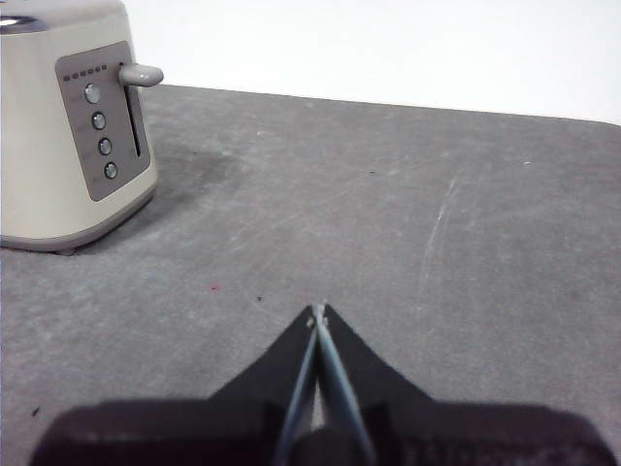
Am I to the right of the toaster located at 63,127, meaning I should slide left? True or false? true
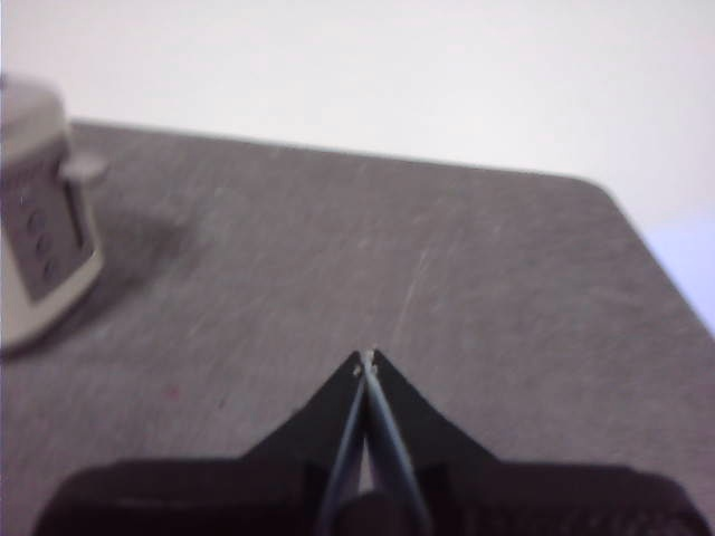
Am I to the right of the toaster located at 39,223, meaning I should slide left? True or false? true
